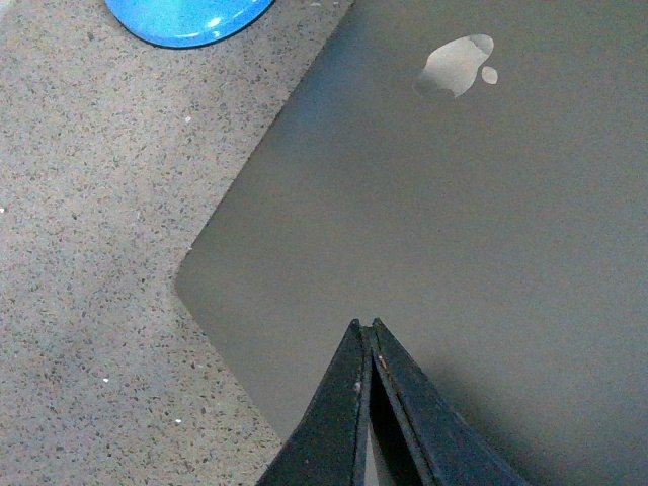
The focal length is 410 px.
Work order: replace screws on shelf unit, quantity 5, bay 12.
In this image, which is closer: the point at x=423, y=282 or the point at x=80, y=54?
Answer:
point at x=423, y=282
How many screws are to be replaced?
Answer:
The work order calls for 5 screws to be replaced.
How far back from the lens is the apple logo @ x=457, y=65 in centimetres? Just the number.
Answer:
21.4
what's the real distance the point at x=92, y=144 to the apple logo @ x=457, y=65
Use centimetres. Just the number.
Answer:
23.0
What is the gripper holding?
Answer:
The gripper doesn't appear to be holding anything.
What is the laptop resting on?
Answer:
The laptop is on a speckled grey surface.
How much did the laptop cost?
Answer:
I can't tell the laptop's price from the photo.
